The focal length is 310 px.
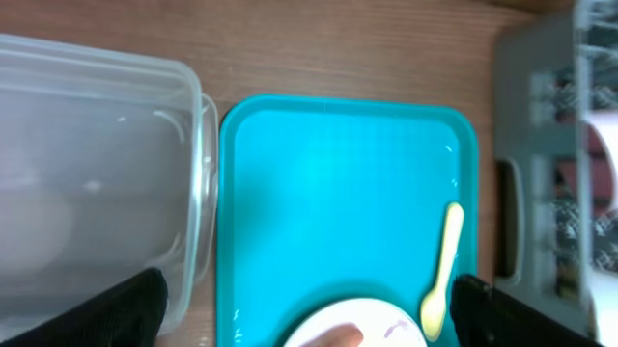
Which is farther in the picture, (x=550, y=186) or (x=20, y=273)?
(x=550, y=186)

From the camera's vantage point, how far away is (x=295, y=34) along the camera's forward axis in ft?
1.112

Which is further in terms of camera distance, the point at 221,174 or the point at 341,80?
the point at 341,80

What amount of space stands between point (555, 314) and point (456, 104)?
0.260m

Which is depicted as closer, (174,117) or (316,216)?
(174,117)

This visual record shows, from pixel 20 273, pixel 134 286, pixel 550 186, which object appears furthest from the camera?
pixel 550 186

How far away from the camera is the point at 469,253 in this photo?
380mm

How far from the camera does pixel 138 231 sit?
0.976 ft

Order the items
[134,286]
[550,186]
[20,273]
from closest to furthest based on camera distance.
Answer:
[134,286] < [20,273] < [550,186]

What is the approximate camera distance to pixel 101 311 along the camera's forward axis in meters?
0.067

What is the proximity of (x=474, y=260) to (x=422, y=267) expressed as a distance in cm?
6.6

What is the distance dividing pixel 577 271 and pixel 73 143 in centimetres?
50.7

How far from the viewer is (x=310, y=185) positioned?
1.119ft

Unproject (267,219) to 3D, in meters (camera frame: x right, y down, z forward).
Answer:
(-0.044, 0.047, 0.330)

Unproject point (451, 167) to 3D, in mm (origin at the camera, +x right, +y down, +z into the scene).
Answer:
(174, -9, 386)

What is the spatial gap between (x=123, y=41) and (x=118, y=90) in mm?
50

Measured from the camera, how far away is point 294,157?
0.336 m

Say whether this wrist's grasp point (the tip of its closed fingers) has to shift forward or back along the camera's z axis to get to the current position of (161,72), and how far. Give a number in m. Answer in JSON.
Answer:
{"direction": "forward", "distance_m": 0.122}

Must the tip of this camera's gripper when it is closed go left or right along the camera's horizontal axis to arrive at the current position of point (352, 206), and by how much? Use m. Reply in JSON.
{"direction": "right", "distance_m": 0.049}

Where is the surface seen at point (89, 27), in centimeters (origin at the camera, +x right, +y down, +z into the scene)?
(-20.6, -13.7, 28.9)

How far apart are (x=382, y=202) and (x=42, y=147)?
0.339m

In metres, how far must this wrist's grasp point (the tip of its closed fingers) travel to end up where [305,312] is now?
0.271

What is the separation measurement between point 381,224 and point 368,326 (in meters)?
0.114

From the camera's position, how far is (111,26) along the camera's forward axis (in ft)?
0.964

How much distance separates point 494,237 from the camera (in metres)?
0.408

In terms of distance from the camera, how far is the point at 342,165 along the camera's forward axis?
350 millimetres

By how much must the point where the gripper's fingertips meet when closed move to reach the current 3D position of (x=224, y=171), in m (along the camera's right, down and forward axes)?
(-0.083, -0.037, 0.215)
